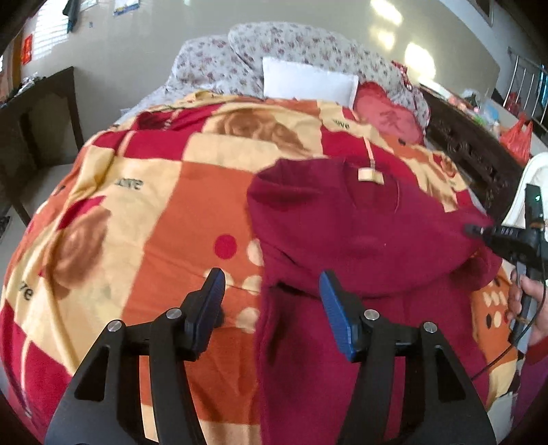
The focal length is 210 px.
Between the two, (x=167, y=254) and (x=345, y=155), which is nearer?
(x=167, y=254)

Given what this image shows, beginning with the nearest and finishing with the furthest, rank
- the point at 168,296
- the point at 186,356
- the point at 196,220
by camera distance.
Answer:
1. the point at 186,356
2. the point at 168,296
3. the point at 196,220

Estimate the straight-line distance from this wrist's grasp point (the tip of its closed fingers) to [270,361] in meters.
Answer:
0.092

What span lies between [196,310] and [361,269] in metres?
0.209

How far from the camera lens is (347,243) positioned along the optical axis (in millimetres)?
252

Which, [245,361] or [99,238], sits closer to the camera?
[245,361]

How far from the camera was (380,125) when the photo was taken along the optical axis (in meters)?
0.750

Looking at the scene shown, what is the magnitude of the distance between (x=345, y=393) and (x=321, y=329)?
7.3 centimetres

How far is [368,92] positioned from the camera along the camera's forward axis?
2.533 feet

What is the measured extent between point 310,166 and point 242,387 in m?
0.285

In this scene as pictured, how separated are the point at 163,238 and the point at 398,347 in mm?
240

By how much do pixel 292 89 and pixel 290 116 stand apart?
0.389m

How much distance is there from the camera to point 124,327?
0.209ft

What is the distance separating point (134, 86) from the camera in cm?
91.0

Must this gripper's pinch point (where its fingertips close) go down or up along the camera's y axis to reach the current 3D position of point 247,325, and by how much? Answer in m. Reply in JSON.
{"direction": "down", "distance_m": 0.065}

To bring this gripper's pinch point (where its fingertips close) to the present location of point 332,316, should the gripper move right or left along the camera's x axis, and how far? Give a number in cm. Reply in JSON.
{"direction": "right", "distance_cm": 3.0}

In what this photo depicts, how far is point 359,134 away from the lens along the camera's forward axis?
0.493m

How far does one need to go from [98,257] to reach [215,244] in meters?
0.145

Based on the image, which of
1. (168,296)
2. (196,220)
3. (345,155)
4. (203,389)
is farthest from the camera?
(345,155)

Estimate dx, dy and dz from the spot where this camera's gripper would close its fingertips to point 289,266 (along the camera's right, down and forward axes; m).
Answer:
(0.020, 0.011, 0.090)

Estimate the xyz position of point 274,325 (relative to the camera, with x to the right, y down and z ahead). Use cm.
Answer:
(0.3, 9.5, 18.1)

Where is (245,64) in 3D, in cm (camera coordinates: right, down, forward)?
(-10.6, -67.1, 70.0)

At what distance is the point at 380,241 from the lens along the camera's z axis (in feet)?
0.846

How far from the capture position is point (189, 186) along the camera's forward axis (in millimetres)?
277

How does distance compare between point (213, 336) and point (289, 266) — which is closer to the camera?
point (213, 336)

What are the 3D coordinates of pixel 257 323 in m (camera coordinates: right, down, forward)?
(-0.013, 0.093, 0.181)

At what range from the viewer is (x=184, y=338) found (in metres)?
0.067
